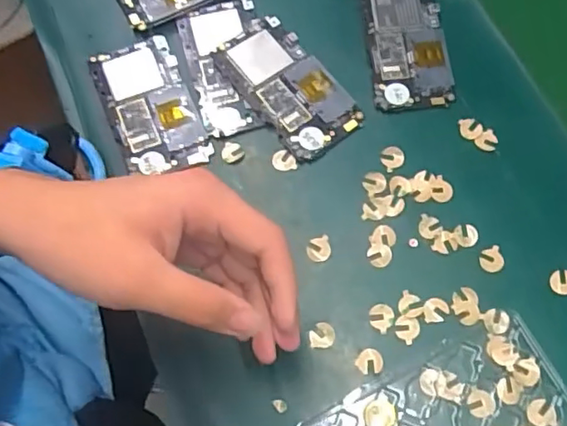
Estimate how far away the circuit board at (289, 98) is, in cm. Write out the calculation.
Edge pixels: (240, 35), (337, 144)
Real size ≈ 11.7 cm
Size in the image = sqrt((337 - 240)^2 + (144 - 35)^2) = 146 px
Focal length ≈ 590 px
Depth = focal length * real size / size in the image = 590 * 11.7 / 146 = 47.3 cm
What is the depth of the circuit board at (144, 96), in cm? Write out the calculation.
Edge pixels: (125, 47), (175, 170)
Real size ≈ 10.7 cm
Size in the image = sqrt((175 - 125)^2 + (170 - 47)^2) = 133 px
Depth = focal length * real size / size in the image = 590 * 10.7 / 133 = 47.5 cm
